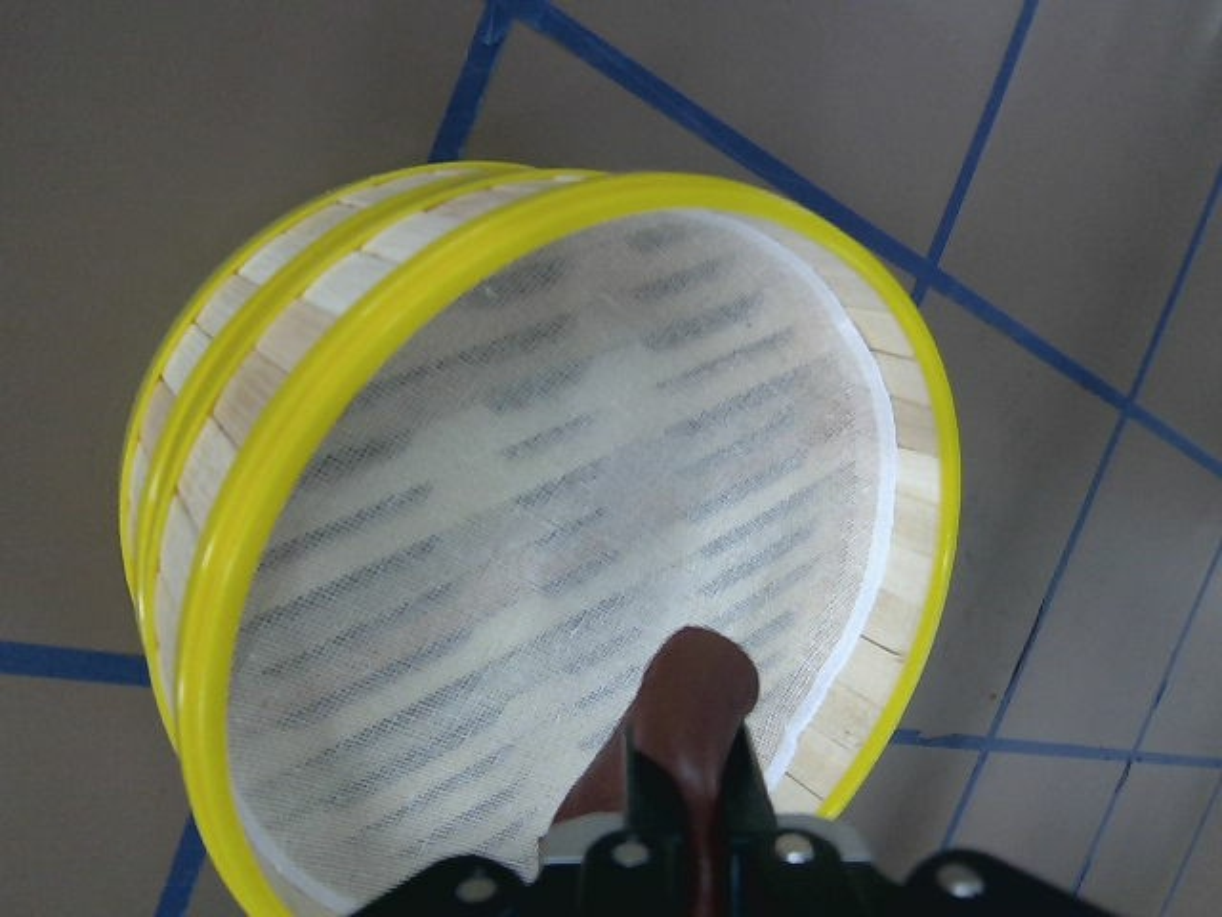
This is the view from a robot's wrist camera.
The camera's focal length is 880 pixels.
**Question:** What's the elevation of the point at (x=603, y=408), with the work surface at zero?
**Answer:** 0.084 m.

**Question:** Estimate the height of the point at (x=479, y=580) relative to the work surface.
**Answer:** 0.084 m.

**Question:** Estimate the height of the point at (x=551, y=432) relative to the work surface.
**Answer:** 0.084 m.

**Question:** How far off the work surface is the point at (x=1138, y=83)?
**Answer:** 0.000 m.

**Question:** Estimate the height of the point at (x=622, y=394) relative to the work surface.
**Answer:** 0.084 m.

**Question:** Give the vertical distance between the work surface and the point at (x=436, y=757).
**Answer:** 0.085 m.

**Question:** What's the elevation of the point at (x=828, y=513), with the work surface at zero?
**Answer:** 0.086 m.

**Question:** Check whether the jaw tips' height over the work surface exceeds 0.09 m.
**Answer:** Yes.

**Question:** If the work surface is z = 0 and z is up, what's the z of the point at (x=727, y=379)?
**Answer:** 0.084 m.

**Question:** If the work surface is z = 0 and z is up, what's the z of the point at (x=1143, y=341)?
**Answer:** 0.000 m.

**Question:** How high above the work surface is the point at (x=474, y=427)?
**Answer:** 0.086 m.

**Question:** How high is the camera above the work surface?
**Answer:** 0.278 m.

